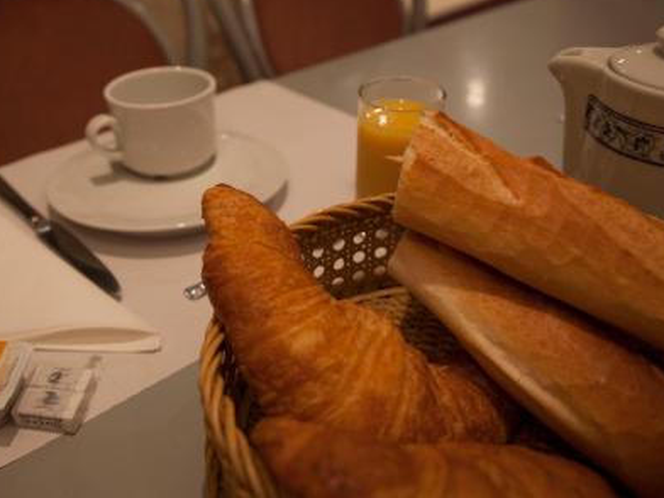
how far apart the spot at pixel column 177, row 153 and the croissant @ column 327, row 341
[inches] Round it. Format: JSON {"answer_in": 9}
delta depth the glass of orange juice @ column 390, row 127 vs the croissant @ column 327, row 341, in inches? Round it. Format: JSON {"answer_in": 7}
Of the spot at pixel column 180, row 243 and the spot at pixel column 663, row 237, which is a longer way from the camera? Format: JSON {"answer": "spot at pixel column 180, row 243"}
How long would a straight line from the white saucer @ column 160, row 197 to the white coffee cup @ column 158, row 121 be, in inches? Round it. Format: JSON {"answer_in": 2}
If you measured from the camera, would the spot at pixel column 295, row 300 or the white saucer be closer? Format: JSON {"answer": "spot at pixel column 295, row 300"}
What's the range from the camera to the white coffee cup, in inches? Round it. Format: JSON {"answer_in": 21}
